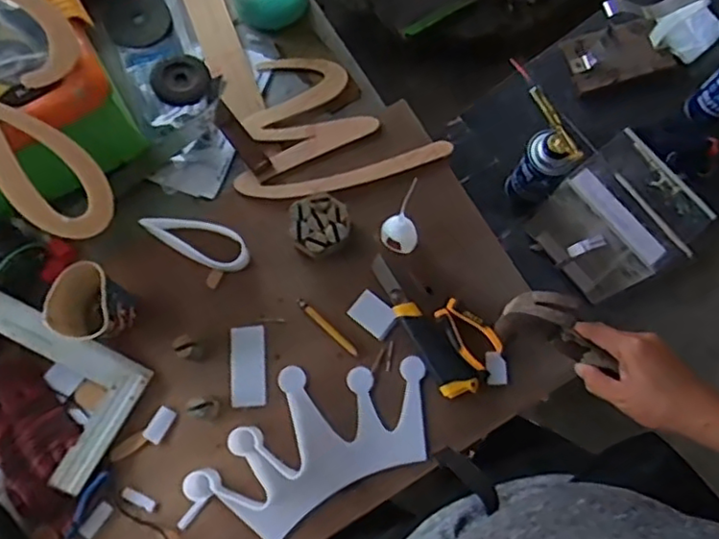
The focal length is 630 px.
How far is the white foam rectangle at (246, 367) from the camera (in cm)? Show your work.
Edges: (248, 326), (248, 408)
True span across the line of sight: about 9.7 cm
Span in the image = 408 - 326 = 82 px
Depth = focal length * true span / span in the image = 630 * 9.7 / 82 = 74.5 cm
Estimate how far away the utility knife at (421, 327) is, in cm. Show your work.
Edges: (372, 263), (475, 392)
True span across the line of sight: about 19.8 cm
Span in the image = sqrt((475 - 372)^2 + (392 - 263)^2) = 165 px
Depth = focal length * true span / span in the image = 630 * 19.8 / 165 = 75.6 cm
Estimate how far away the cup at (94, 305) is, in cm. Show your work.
Edges: (43, 304), (135, 304)
True span across the line of sight: about 10.4 cm
Span in the image = 135 - 43 = 92 px
Depth = focal length * true span / span in the image = 630 * 10.4 / 92 = 71.2 cm
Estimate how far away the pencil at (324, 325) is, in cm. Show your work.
Edges: (298, 301), (358, 356)
True span across the line of sight: about 9.9 cm
Span in the image = sqrt((358 - 298)^2 + (356 - 301)^2) = 81 px
Depth = focal length * true span / span in the image = 630 * 9.9 / 81 = 77.0 cm
